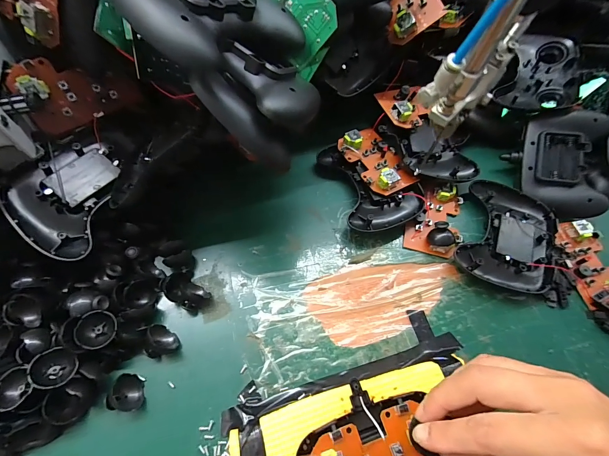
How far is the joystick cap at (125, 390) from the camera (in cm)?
23.5
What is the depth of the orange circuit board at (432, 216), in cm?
32.6
